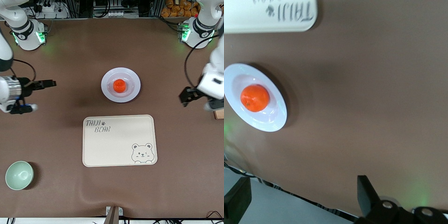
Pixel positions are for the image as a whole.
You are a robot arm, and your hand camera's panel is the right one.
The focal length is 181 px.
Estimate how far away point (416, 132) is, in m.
0.39
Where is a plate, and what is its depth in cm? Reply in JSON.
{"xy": [232, 80], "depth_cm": 50.4}
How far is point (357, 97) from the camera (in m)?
0.40
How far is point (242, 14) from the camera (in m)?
0.40
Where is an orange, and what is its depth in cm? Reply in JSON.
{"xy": [255, 98], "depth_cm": 47.0}
